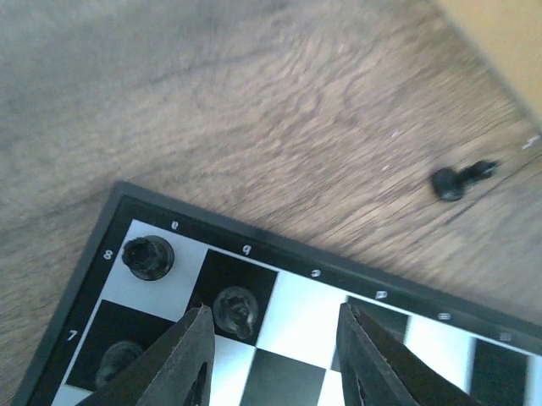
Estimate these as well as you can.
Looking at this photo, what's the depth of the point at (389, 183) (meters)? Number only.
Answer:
0.180
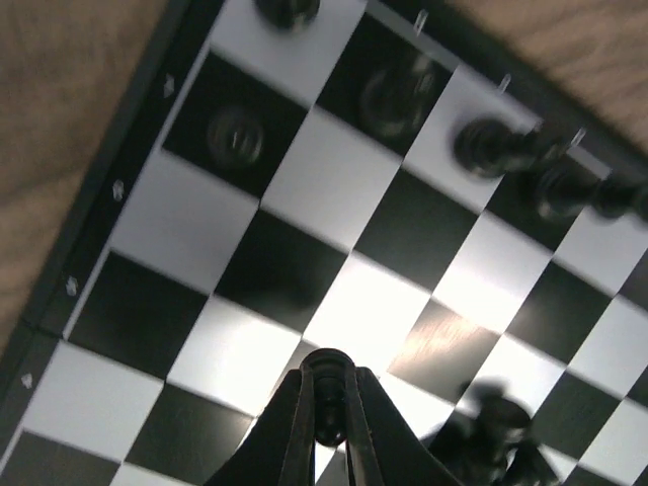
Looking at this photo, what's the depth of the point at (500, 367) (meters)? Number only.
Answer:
0.142
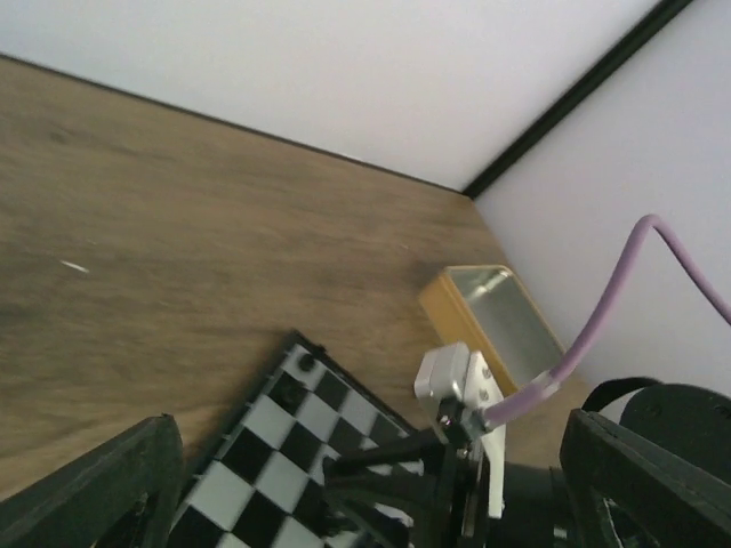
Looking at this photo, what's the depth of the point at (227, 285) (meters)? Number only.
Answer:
0.419
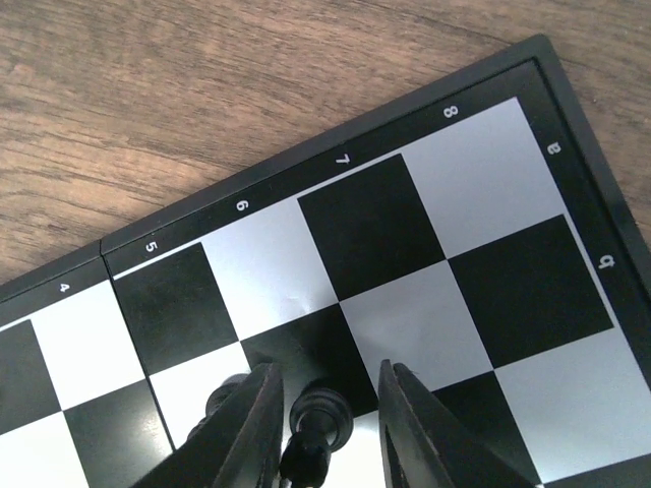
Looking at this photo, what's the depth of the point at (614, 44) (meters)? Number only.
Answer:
0.115
